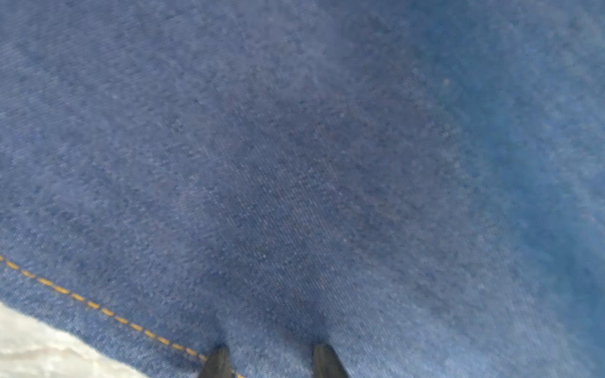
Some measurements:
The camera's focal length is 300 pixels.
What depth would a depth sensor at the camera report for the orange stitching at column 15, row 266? 7.5cm
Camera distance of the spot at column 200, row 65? 7.3cm
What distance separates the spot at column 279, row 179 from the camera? 8.3cm
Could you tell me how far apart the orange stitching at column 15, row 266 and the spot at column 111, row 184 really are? 3.6cm
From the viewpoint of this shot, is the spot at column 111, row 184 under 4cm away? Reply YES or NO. NO
